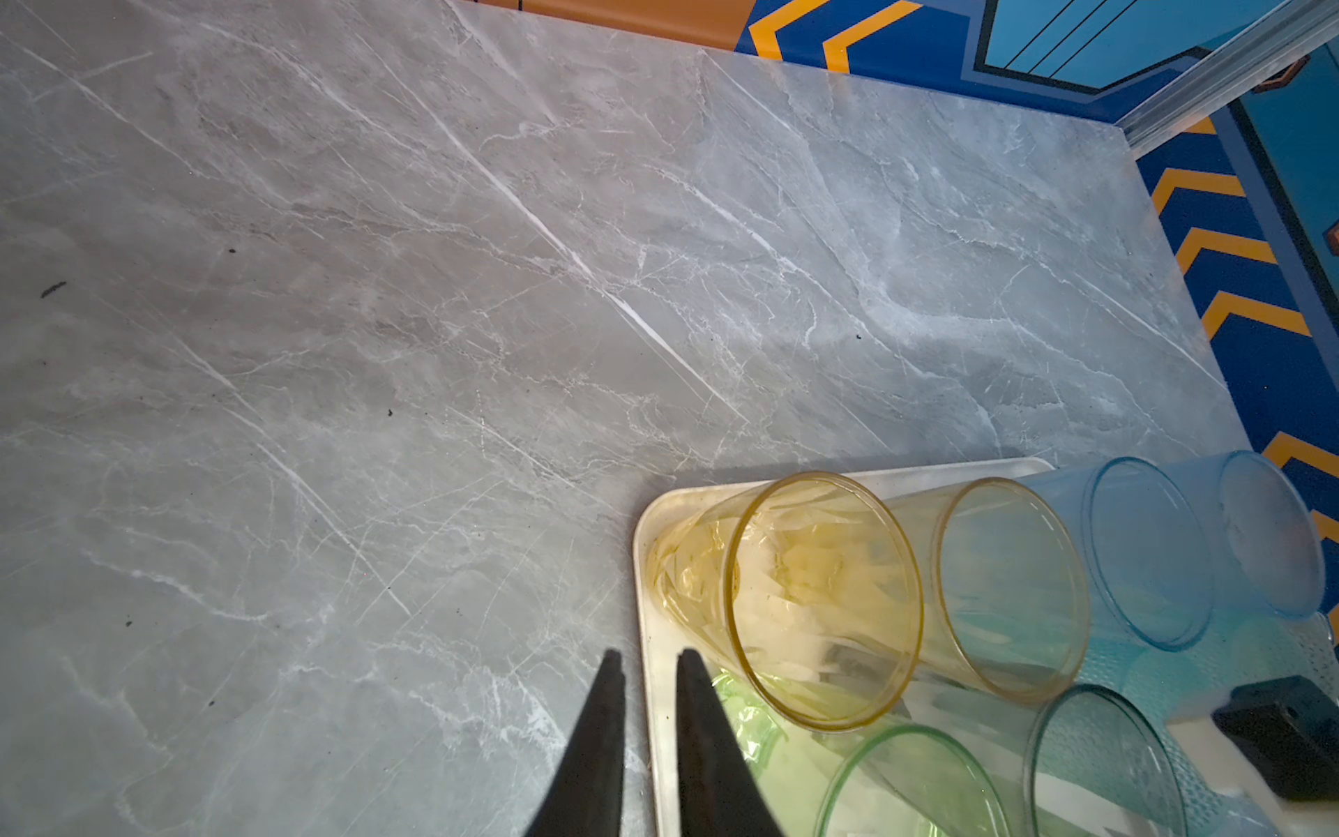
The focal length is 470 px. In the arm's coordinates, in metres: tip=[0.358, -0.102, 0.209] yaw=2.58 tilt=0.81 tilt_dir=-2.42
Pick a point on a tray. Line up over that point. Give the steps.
Tray: at (681, 503)
Where the gripper would land: (553, 607)
Error right in the image ~ 0.077 m
Error up in the image ~ 0.057 m
Image right, in the arm's axes = (cos(yaw), sin(yaw)) = (cos(2.58), sin(2.58)) = (-0.846, 0.533)
Image up, in the arm's axes = (-sin(yaw), cos(yaw)) = (-0.533, -0.846)
Move = error right * image right + error up * image up = 0.077 * (-0.846, 0.533) + 0.057 * (-0.533, -0.846) = (-0.096, -0.007) m
Goal = tip + move = (0.358, -0.102) + (-0.096, -0.007) = (0.262, -0.109) m
Length of the move = sqrt((-0.096)**2 + (-0.007)**2) = 0.096 m
Lined up before the move (within 0.02 m)? 0.096 >= 0.02, so no
